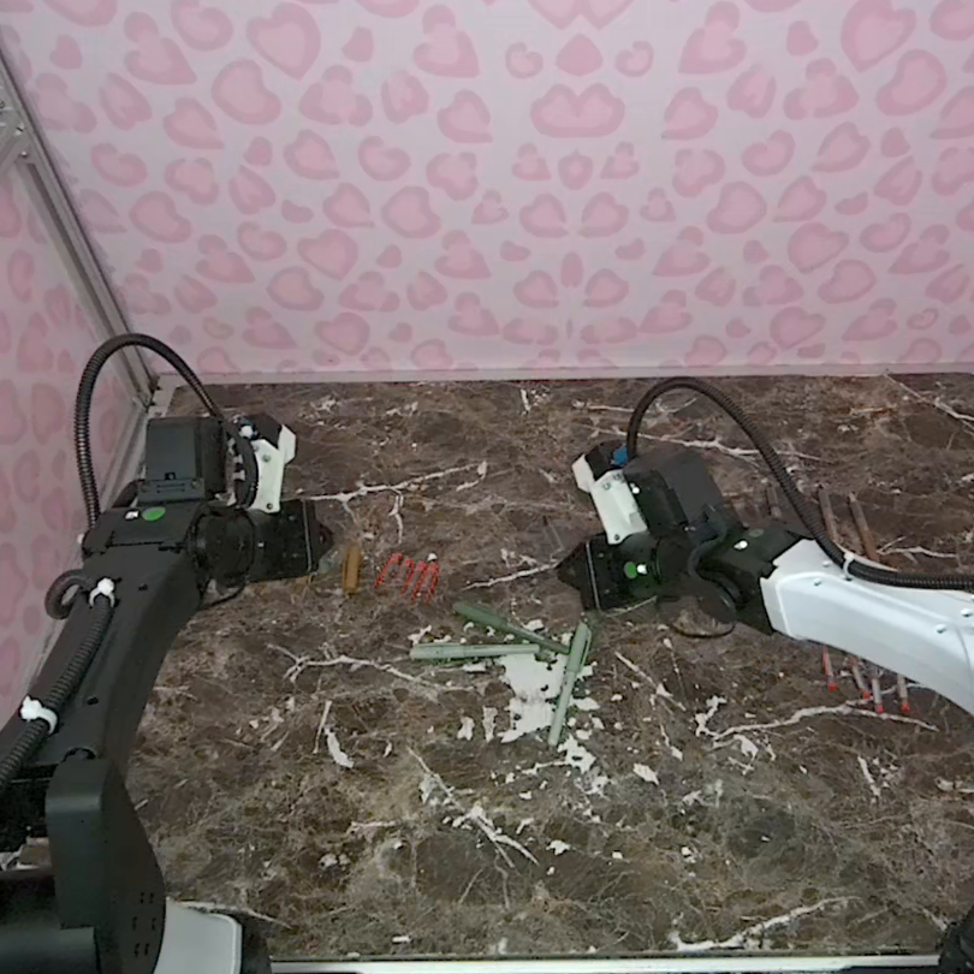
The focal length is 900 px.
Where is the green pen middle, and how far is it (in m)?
(491, 616), 0.996 m
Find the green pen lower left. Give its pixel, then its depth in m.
(425, 649), 0.965 m
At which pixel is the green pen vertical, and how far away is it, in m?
(581, 643), 0.969 m
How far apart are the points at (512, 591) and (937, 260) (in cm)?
67.7
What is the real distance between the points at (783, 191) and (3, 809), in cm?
97.1
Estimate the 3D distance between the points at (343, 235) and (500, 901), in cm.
75.9
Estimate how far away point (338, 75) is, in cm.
95.1
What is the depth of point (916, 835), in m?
0.847
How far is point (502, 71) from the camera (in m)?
0.952
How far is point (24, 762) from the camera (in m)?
0.442
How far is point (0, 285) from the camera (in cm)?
96.8
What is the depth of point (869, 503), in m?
1.091
